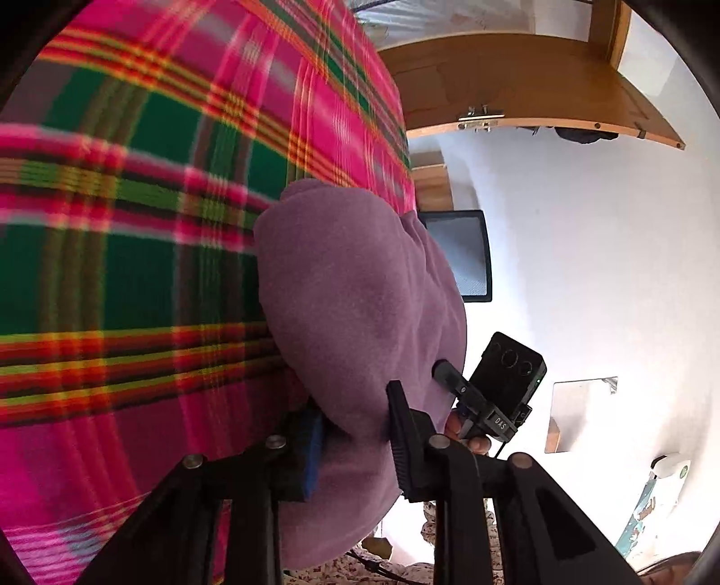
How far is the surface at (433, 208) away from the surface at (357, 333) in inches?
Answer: 52.1
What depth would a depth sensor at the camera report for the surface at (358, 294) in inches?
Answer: 4.6
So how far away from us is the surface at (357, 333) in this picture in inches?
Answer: 4.5
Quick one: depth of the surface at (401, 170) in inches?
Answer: 17.9
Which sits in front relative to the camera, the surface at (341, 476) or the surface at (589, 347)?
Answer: surface at (341, 476)
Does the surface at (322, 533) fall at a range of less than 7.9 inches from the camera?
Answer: Yes.
